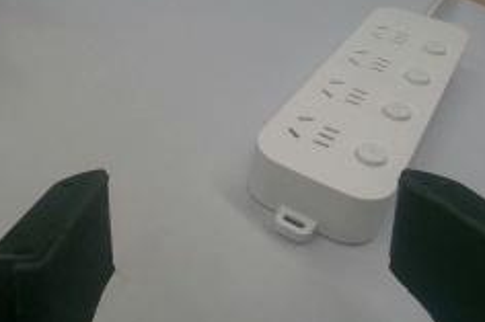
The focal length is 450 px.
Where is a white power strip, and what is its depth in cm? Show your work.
Location: (338, 142)
Edge pixels: (294, 95), (413, 151)
Apparent size = √((413 − 294)² + (151 − 95)²) = 132 px
True size ≈ 6.5 cm
Distance from the camera = focal length × true size / apparent size = 450 × 6.5 / 132 = 22.2 cm
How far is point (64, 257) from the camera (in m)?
0.072
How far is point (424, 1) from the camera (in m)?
0.415
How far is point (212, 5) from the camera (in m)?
0.381
